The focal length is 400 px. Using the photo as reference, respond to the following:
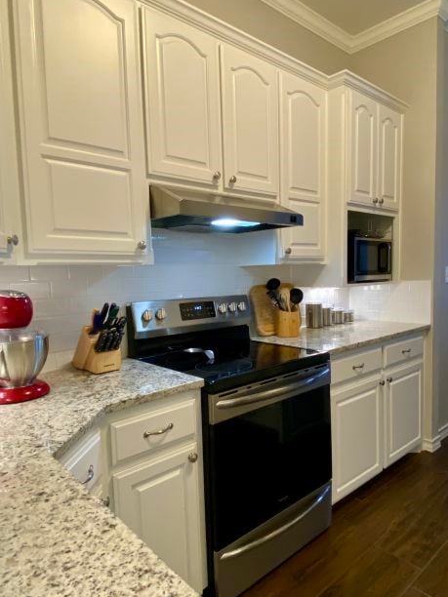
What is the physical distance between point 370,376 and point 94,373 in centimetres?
148

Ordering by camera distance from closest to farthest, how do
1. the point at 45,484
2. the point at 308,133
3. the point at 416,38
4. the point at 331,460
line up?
the point at 45,484, the point at 331,460, the point at 308,133, the point at 416,38

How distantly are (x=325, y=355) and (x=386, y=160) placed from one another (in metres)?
1.57

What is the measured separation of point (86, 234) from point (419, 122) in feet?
7.94

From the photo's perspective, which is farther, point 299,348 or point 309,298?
point 309,298

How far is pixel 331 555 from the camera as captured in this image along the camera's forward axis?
1773mm

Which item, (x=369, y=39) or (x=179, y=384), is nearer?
(x=179, y=384)

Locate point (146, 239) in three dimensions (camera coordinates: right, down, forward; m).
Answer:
(-0.31, -0.24, 1.65)

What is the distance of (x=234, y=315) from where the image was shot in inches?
88.7

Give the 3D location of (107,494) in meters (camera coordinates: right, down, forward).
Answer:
(-0.36, 0.62, 1.25)

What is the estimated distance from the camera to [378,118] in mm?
2589

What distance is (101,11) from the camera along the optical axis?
1.48m

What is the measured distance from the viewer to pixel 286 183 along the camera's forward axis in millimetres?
2184

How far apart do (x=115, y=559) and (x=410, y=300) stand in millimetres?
2719

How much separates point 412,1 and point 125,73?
7.06 ft

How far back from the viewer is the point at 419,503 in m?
2.14

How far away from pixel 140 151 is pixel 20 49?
0.48m

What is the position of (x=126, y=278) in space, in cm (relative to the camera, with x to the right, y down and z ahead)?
(-46, -9, 190)

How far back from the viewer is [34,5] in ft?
4.38

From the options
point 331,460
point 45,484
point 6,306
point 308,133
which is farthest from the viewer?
point 308,133

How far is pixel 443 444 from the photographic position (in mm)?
2830

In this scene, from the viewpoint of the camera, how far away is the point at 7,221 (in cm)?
128

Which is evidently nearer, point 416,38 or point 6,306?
point 6,306
